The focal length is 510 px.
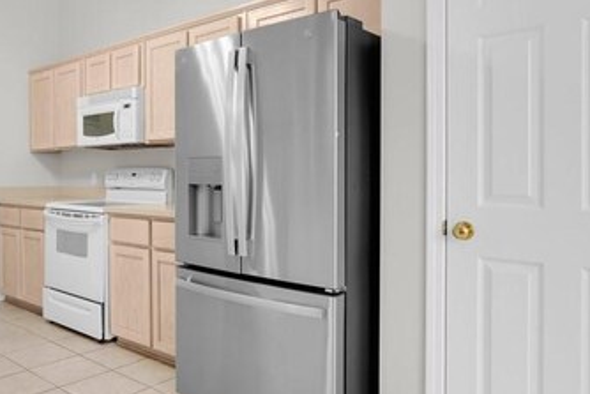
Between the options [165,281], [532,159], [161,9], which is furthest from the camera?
[161,9]

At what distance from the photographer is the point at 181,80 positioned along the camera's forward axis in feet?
8.88

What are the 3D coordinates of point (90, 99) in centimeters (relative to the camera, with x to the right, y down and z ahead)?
(-178, -85, 416)

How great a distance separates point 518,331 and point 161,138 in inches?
105

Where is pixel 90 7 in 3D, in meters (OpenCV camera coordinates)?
(-2.06, -1.91, 4.79)

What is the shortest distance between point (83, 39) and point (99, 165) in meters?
1.35

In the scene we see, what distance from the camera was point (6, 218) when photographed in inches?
180

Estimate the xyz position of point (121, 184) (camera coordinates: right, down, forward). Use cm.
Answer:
(-157, -11, 437)

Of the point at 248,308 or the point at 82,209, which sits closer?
the point at 248,308

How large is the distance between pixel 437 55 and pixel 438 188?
21.3 inches

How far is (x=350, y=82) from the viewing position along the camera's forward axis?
2.33 m

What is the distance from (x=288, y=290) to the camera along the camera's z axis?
2.37 meters

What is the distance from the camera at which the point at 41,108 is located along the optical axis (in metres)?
4.79

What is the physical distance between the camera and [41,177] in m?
5.05

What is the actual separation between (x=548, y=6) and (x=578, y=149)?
52cm

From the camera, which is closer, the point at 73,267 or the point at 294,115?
the point at 294,115

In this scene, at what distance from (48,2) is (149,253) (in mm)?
3454

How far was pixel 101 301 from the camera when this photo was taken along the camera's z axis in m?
3.60

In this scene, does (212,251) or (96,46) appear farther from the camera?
(96,46)

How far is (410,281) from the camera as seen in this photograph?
2.34m

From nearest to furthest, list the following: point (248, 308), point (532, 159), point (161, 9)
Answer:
point (532, 159) < point (248, 308) < point (161, 9)

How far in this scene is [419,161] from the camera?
7.53 feet

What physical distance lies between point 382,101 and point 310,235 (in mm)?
678
